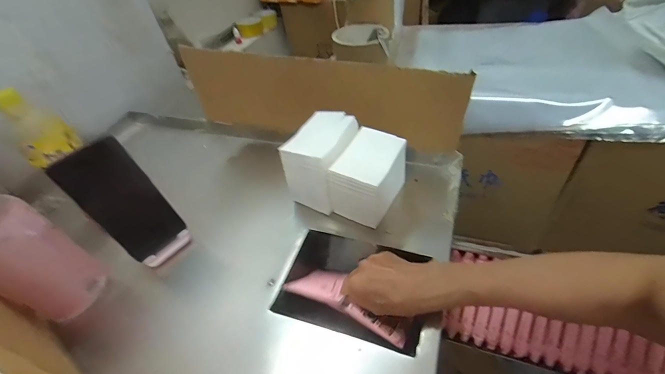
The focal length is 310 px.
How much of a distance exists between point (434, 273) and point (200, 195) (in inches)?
18.86

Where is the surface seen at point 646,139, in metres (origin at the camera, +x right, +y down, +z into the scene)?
(0.460, -0.069, 0.456)

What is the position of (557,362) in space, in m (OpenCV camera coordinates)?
(0.277, 0.216, 0.384)

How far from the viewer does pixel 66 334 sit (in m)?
0.387

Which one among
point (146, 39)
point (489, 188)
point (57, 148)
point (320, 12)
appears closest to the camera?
point (57, 148)

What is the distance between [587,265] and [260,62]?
48.8cm

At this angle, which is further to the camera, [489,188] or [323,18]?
[323,18]

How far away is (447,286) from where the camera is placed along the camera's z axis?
323 millimetres

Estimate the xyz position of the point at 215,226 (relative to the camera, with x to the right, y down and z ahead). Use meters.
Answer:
(-0.241, 0.082, 0.638)

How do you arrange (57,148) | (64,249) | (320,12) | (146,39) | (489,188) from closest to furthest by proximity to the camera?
(64,249) → (57,148) → (489,188) → (146,39) → (320,12)

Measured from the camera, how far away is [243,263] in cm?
64.5

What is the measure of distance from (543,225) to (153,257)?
2.456ft

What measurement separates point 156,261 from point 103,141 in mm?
174

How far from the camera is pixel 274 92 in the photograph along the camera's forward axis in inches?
20.79

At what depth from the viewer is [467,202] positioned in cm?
67.6

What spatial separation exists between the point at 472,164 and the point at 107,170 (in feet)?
1.940

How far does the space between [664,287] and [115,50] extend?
93.0 cm

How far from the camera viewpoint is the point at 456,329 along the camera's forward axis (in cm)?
42.5

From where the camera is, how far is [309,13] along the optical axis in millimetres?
1108

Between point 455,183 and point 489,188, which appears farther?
point 489,188

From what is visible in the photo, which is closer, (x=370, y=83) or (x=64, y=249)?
(x=64, y=249)

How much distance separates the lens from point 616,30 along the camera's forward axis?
0.495 m

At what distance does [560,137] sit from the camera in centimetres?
50.9
